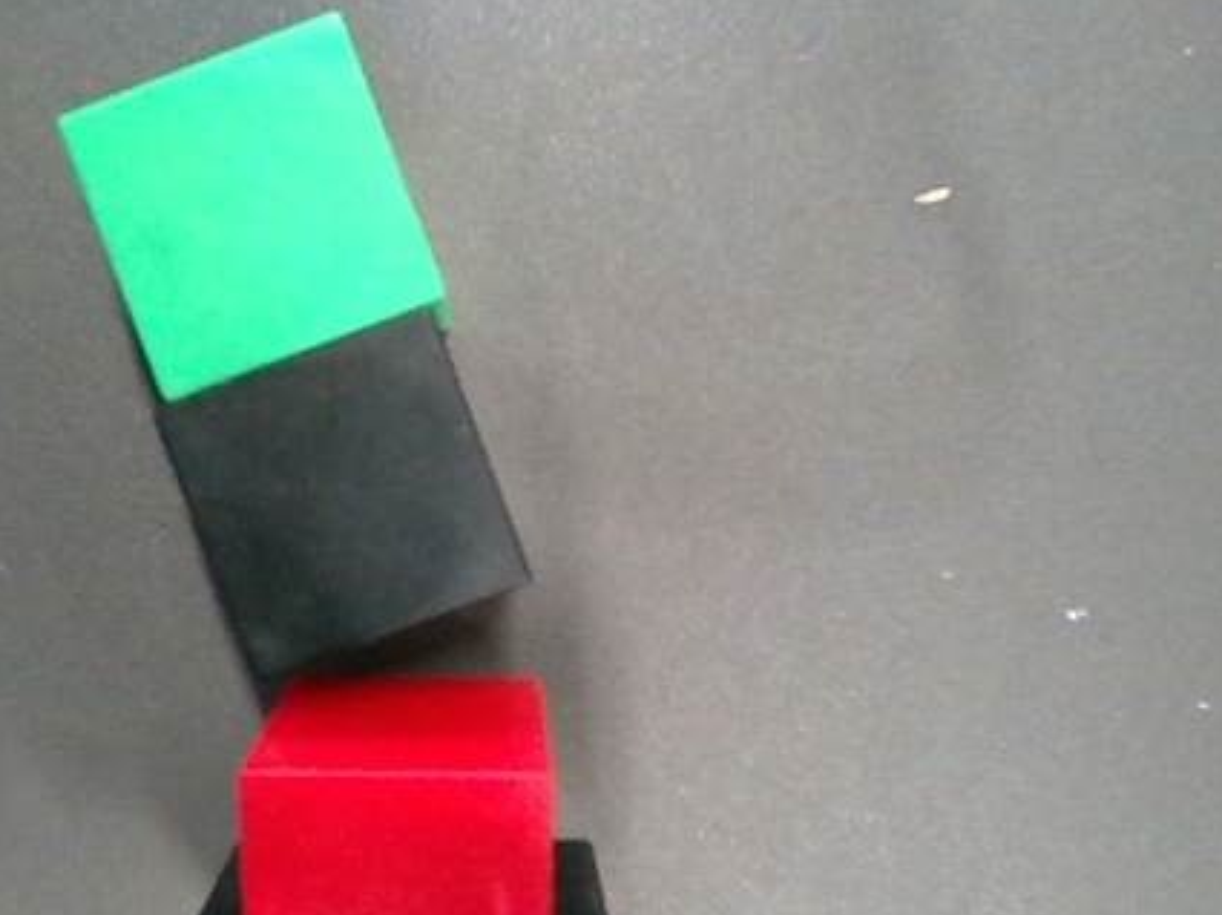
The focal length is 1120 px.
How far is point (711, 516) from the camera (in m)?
0.168
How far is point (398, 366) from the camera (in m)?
0.131
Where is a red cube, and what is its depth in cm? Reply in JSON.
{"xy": [401, 795], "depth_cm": 12.7}
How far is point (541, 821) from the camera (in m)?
0.127
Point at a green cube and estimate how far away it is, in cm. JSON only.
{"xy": [245, 194], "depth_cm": 12.8}
